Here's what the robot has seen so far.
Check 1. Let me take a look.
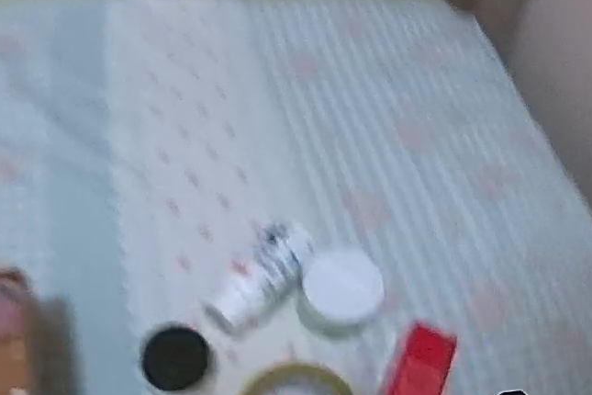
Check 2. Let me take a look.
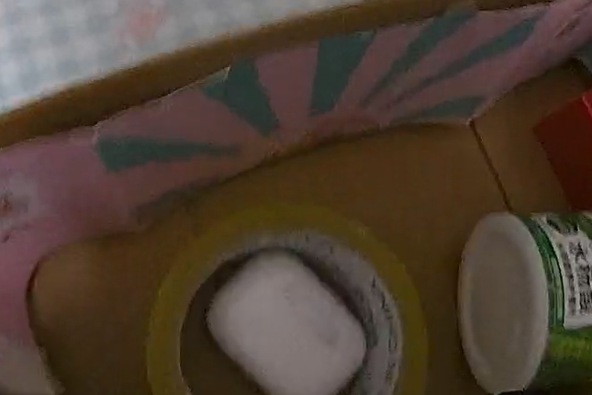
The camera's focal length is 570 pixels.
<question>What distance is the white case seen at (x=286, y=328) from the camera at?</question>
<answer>Roughly 196 millimeters</answer>
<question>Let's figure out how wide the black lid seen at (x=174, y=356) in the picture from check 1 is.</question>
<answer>Roughly 55 millimeters</answer>
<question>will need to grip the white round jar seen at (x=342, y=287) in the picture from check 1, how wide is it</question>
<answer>Roughly 73 millimeters</answer>
